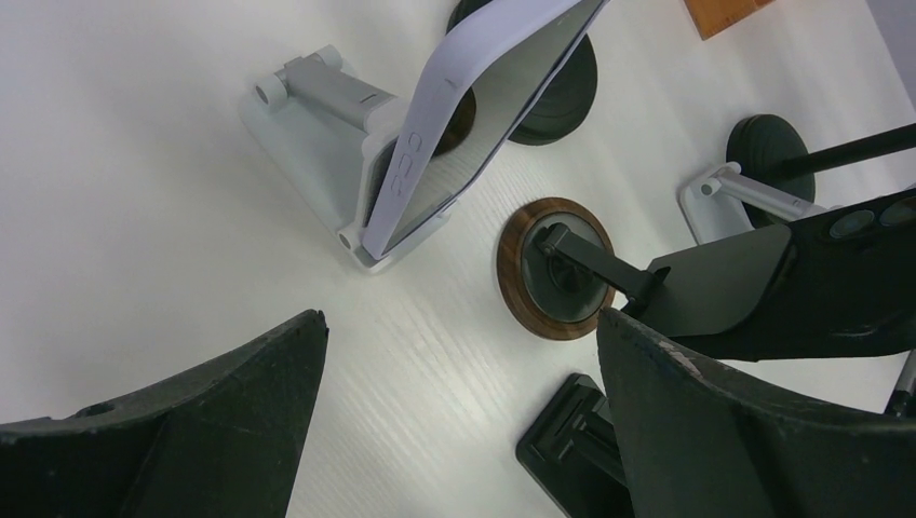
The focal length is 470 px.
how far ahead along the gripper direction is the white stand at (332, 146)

Looks like 12.0 cm.

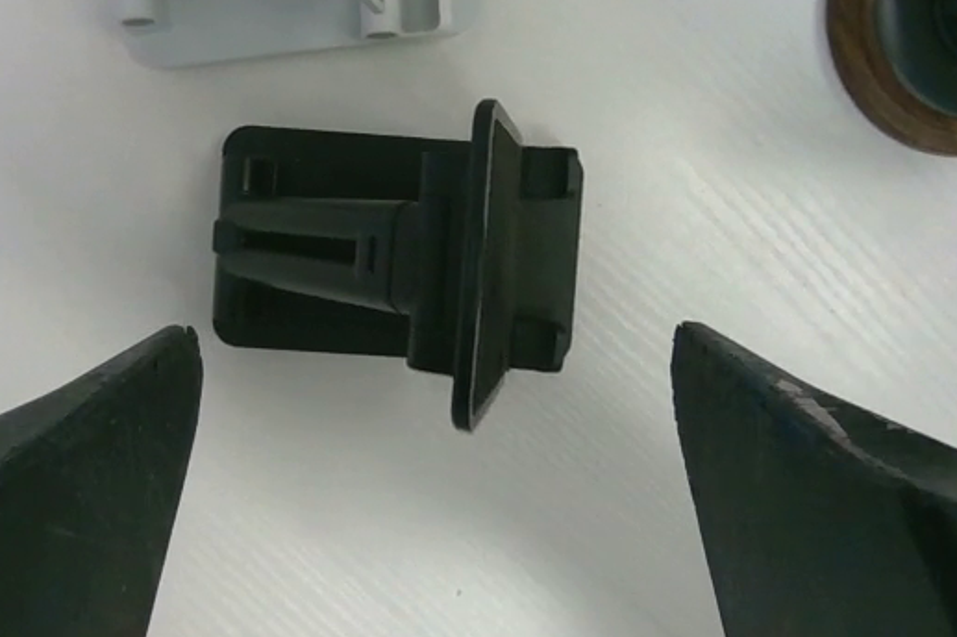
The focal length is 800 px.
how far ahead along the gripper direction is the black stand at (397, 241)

Looks like 3.4 cm.

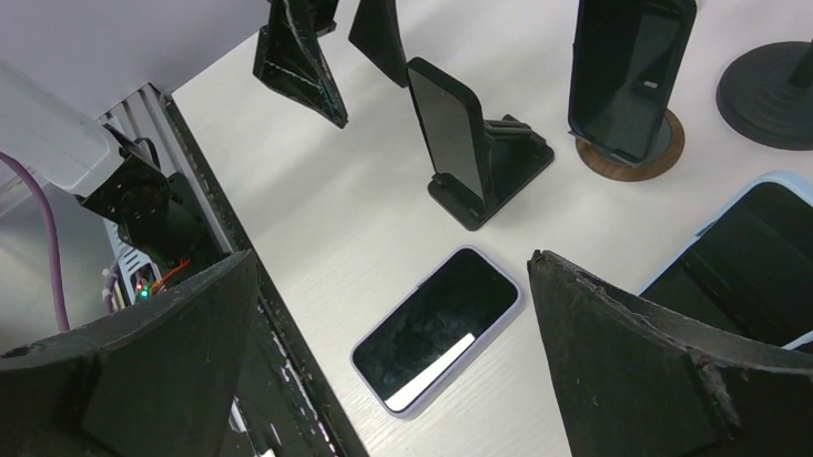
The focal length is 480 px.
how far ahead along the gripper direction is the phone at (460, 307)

Looks like 11.1 cm.

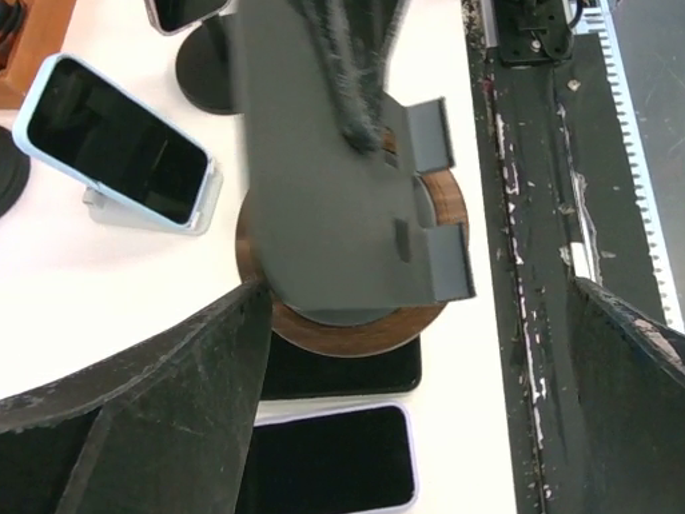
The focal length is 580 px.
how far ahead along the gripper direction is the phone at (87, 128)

Looks like 22.2 cm.

